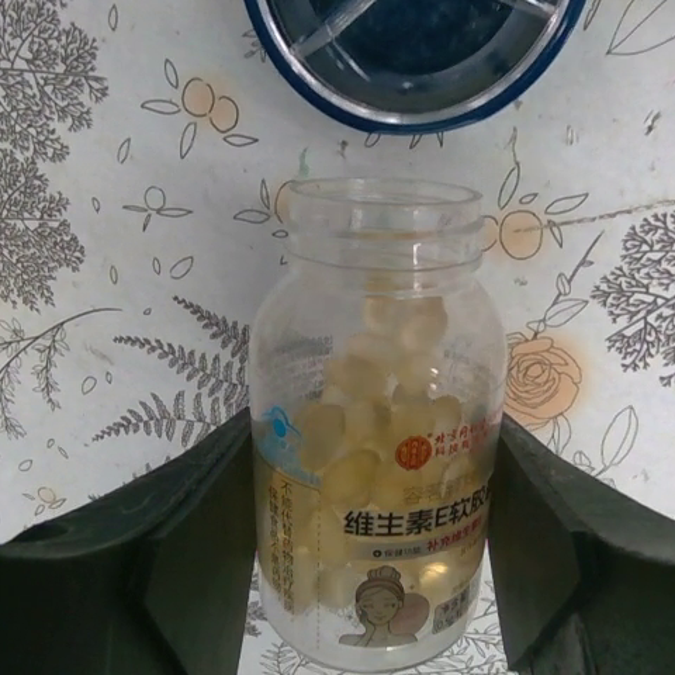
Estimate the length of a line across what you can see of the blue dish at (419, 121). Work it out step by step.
True span ~ 5.9 cm
Opposite edges: (276, 66), (547, 66)
Span in the image = 547 - 276 = 271 px
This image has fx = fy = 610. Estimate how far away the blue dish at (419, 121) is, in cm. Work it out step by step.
Depth = focal length * true span / span in the image = 610 * 5.9 / 271 = 13.3 cm
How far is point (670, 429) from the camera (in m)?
0.17
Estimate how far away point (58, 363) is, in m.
0.20
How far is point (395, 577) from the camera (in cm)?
11.2
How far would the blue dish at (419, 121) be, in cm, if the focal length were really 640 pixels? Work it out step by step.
Depth = focal length * true span / span in the image = 640 * 5.9 / 271 = 13.9 cm
